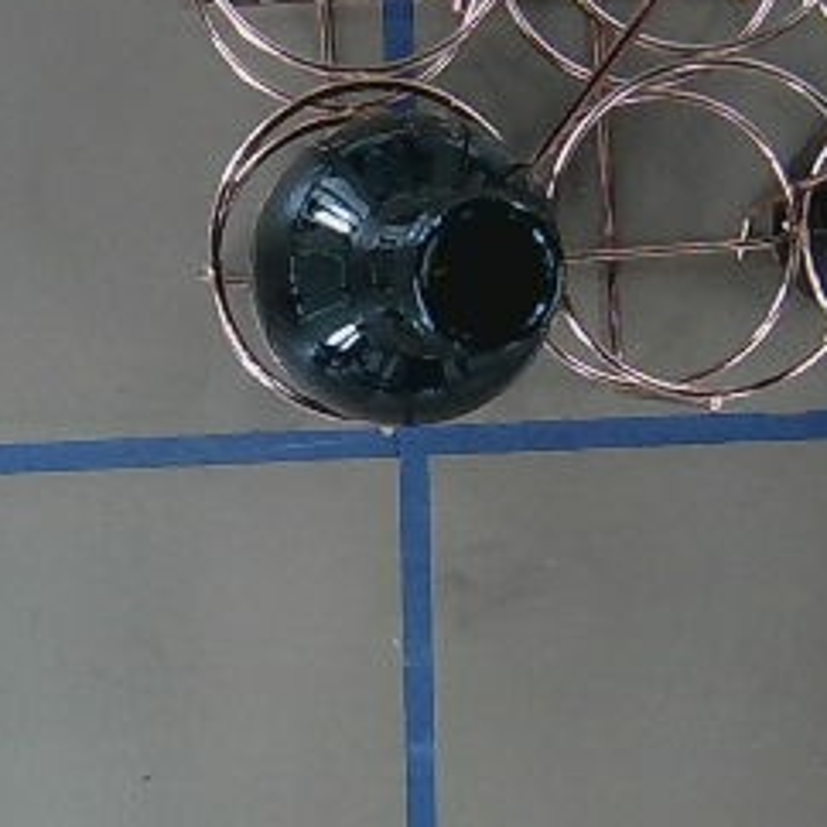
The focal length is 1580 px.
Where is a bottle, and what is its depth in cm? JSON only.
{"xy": [408, 247], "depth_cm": 27.1}
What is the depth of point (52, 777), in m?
0.530
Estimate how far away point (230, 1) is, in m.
0.505
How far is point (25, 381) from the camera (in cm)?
51.6
